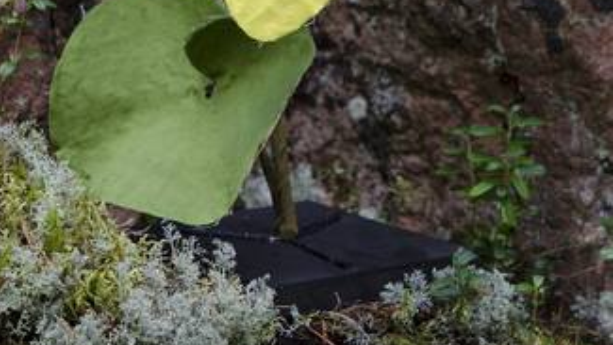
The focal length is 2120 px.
**distance camera the spot at pixel (542, 204)
In metres, please.**
About 1.86 meters.

**distance camera the black base stand at (325, 253)
In metres, please.**
About 1.70 meters.

**distance camera the large round leaf at (170, 100)
In metres, please.**
About 1.62 meters.

**distance camera the spot at pixel (544, 255)
In metres, please.**
About 1.84 meters.

**distance camera the spot at pixel (612, 144)
In metres, please.**
About 1.82 meters.

**distance camera the spot at pixel (517, 106)
In metres, please.**
About 1.83 meters.

**How far are the black base stand at (325, 253) and the large round leaf at (170, 100) from each other? In metres, please.**
About 0.20 meters.

**Can you estimate how far the spot at pixel (612, 144) is from the spot at pixel (544, 255)? In metres, please.**
About 0.12 meters.

